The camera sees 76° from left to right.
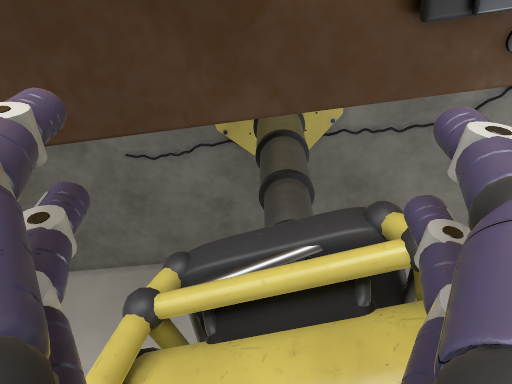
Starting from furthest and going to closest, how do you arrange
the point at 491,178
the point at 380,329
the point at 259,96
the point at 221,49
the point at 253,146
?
the point at 253,146, the point at 259,96, the point at 221,49, the point at 380,329, the point at 491,178

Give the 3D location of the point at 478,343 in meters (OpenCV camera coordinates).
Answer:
(0.041, 0.028, 0.061)

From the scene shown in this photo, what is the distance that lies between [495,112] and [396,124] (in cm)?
42.5

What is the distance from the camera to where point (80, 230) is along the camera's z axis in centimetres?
186.7

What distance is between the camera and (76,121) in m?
0.65

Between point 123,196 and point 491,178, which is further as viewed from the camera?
point 123,196

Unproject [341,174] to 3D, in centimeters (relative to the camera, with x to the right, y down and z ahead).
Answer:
(42.8, -8.8, 163.0)

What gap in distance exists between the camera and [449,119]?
0.18 meters

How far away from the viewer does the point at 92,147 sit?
61.80 inches

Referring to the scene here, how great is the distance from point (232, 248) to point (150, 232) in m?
1.54

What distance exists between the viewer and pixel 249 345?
358 mm

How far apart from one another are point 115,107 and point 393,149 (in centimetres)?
130.5

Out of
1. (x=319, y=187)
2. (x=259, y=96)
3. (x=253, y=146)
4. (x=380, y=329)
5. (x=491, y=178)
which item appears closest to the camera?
(x=491, y=178)

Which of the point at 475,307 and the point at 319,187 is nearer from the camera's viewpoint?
the point at 475,307

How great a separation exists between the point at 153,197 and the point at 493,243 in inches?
69.02

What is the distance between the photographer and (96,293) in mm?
1875

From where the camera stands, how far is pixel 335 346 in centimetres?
31.8

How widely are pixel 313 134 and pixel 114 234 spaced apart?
1.26 meters

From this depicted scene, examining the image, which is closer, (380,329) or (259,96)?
(380,329)

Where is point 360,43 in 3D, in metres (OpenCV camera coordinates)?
(0.179, -0.255, 0.559)

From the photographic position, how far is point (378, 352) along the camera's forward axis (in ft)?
0.98

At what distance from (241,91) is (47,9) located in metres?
0.34

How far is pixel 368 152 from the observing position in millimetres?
1560
